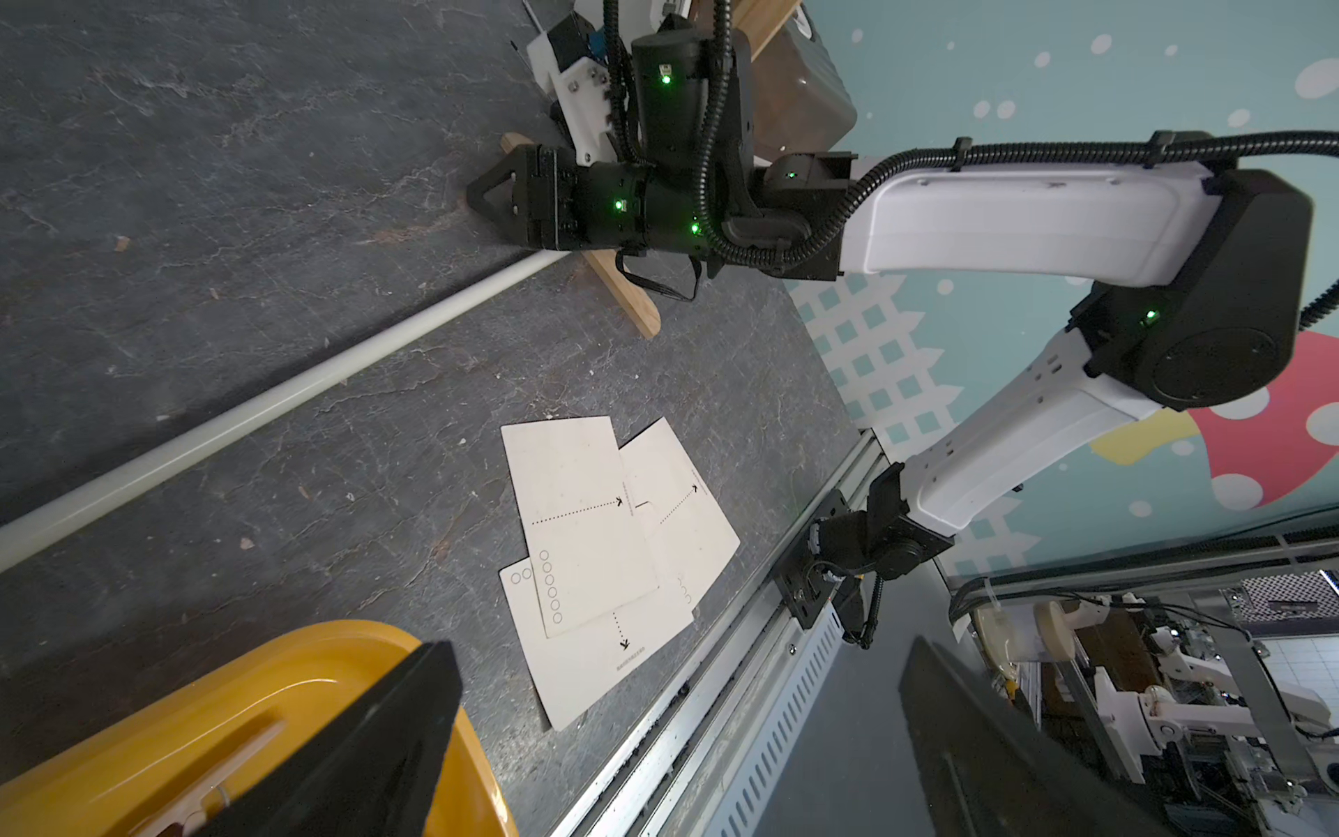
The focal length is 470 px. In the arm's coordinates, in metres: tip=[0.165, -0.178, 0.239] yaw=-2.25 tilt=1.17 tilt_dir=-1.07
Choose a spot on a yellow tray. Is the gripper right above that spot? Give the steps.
Yellow tray: at (118, 777)
Going straight down, the gripper lands at: (379, 696)
Gap right in the image ≈ -0.082 m
Gap up in the image ≈ -0.025 m
Image right, in the arm's axes = (cos(yaw), sin(yaw)) = (cos(-2.25), sin(-2.25)) = (-0.628, -0.778)
Image up, in the arm's axes = (-sin(yaw), cos(yaw)) = (0.778, -0.628)
Move = gap right × image right + gap up × image up = -0.082 × (-0.628, -0.778) + (-0.025) × (0.778, -0.628) = (0.032, 0.079) m
Target = tip + move = (0.165, -0.178) + (0.032, 0.079) = (0.197, -0.099) m
Distance to move = √(0.032² + 0.079²) = 0.085 m
Lined up (within 0.02 m)? 0.085 ≥ 0.02, so no
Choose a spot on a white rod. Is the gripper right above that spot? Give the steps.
White rod: at (332, 370)
Going straight down, the gripper lands at: (379, 696)
Gap right in the image ≈ -0.073 m
Gap up in the image ≈ 0.154 m
Image right, in the arm's axes = (cos(yaw), sin(yaw)) = (cos(-2.25), sin(-2.25)) = (-0.628, -0.778)
Image up, in the arm's axes = (-sin(yaw), cos(yaw)) = (0.778, -0.628)
Move = gap right × image right + gap up × image up = -0.073 × (-0.628, -0.778) + 0.154 × (0.778, -0.628) = (0.166, -0.040) m
Target = tip + move = (0.165, -0.178) + (0.166, -0.040) = (0.331, -0.218) m
Distance to move = √(0.166² + (-0.040)²) = 0.171 m
Lined up (within 0.02 m)? 0.171 ≥ 0.02, so no
